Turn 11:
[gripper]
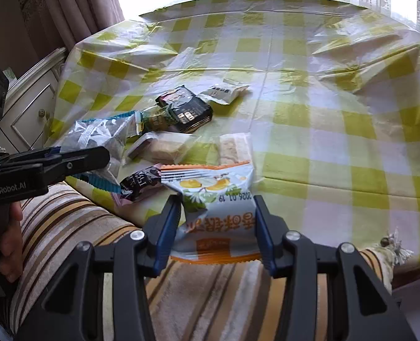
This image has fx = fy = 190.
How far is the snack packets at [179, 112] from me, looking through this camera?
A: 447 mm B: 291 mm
B
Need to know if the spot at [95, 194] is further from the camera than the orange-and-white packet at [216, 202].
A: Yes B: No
A
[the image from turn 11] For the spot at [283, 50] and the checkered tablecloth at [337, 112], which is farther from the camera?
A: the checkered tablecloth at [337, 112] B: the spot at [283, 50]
B
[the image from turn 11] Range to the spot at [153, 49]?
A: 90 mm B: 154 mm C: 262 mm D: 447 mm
D
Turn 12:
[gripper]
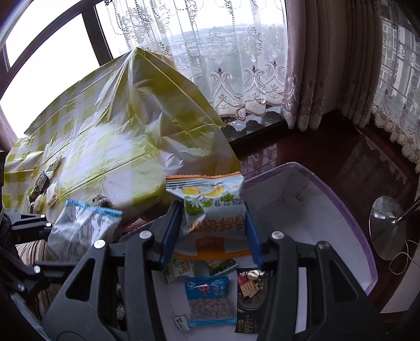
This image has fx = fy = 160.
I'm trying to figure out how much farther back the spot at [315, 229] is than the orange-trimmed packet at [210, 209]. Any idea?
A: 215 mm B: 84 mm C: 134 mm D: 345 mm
C
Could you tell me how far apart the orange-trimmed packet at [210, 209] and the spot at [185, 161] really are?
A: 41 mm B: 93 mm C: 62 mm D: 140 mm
D
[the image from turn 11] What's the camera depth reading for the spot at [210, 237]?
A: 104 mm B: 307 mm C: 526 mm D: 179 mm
A
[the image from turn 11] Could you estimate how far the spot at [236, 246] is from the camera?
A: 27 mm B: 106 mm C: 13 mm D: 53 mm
B
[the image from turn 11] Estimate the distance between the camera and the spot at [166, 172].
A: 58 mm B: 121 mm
B
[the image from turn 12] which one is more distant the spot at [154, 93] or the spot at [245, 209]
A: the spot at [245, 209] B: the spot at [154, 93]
B
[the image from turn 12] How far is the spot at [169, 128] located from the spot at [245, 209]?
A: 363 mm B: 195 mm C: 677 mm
B
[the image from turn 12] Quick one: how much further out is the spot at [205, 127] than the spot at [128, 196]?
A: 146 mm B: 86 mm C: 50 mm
B
